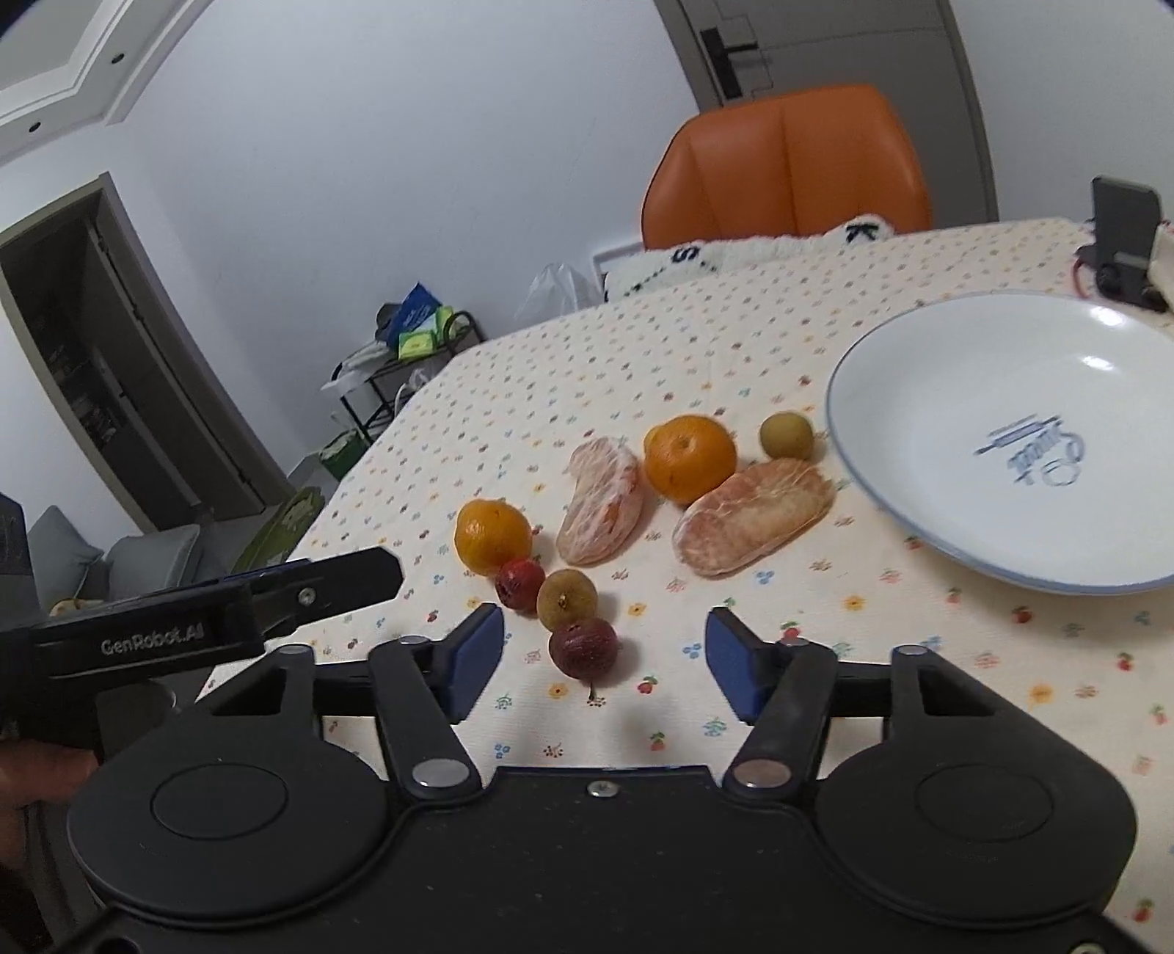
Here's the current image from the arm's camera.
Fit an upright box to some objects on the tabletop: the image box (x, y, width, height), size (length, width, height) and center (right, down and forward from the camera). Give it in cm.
1. peeled citrus segment: [673, 458, 162, 119], [7.1, 2.8, 2.0], [7.1, 1.8, 22.4] cm

